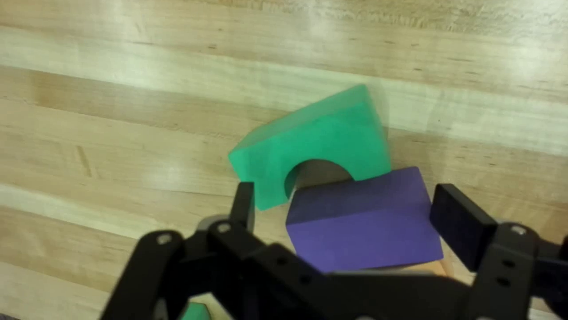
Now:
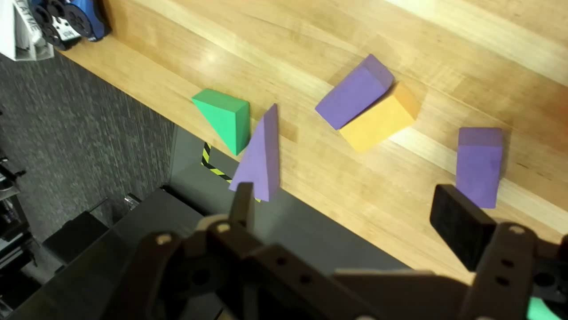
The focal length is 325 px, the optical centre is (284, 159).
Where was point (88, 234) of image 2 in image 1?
out of view
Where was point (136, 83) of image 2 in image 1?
[35, 307]
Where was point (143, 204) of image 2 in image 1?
out of view
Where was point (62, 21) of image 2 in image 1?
out of view
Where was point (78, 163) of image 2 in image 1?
out of view
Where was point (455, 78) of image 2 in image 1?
[538, 211]
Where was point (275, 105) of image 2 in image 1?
hidden
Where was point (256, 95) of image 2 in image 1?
hidden
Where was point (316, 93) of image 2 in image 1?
hidden
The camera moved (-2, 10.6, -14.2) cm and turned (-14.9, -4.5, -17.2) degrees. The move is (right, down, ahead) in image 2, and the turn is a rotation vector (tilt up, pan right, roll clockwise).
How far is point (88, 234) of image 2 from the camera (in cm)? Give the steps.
In image 1: out of view, so can't triangulate
Estimated depth ≈ 283.6 cm
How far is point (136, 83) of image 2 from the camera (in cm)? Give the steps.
In image 1: (35, 307)
Lens distortion: small
Without the rotation = (35, 307) rotated by (14.9, 4.5, 17.2) degrees = (67, 144)
Shift in x = 67 - 136 = -69 px
Pixels from centre = 67 - 284 = -217 px
Depth = (focal length · move right - pixels from centre · move ahead) / shift = (325 · (-2) - (-217) · (-14.2)) / (-69) = (-650 - 3081.4) / (-69) = -3731.4 / (-69) = 54.1 cm
